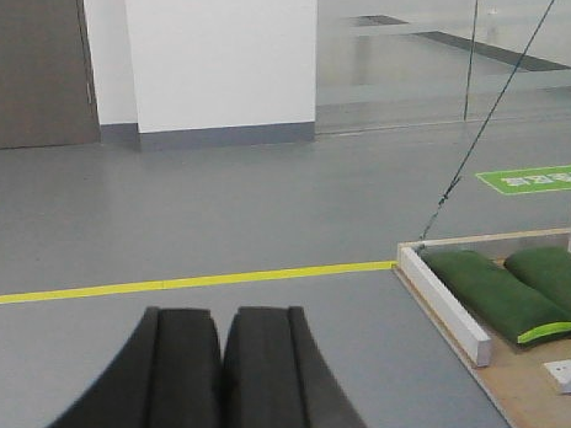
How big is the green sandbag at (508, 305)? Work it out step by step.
Physical span ~ 42.4 cm
Endpoints: (427, 252), (556, 337)
Span in the image = sqrt((556 - 427)**2 + (337 - 252)**2) = 154 px
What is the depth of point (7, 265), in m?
2.097
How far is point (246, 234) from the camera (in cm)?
222.5
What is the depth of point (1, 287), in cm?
196.0
